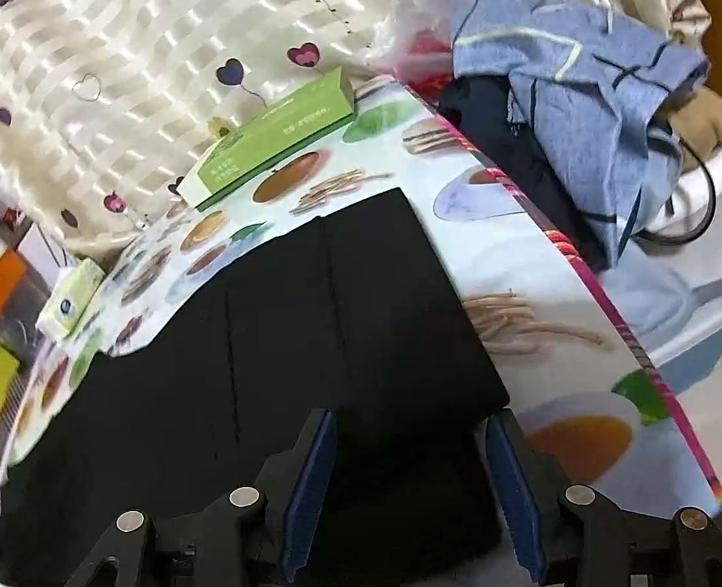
the small white box depth (from camera) - 53.5 centimetres
3D distance between the spot at pixel x=118, y=296 and the spot at pixel x=192, y=347 - 32.5 centimetres
lens-to-green box at x=274, y=137 distance - 42.9 centimetres
